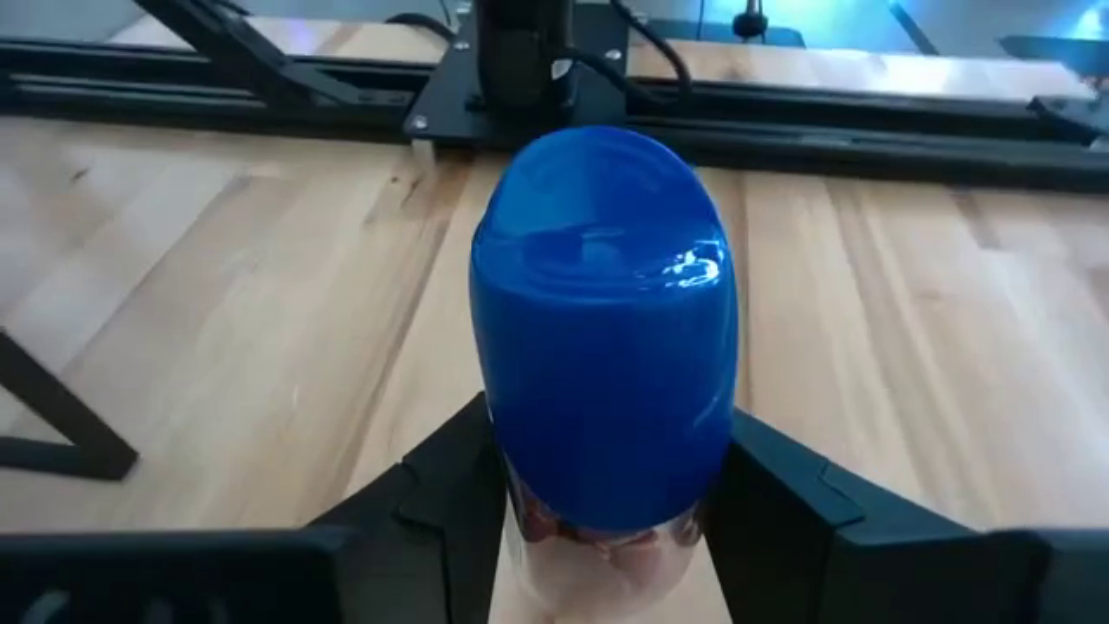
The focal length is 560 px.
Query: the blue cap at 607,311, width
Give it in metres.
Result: 0.035 metres or so.
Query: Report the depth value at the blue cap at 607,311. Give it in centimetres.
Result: Close to 6.6 centimetres.
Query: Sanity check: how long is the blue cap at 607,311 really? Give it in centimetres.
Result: Approximately 5.9 centimetres.
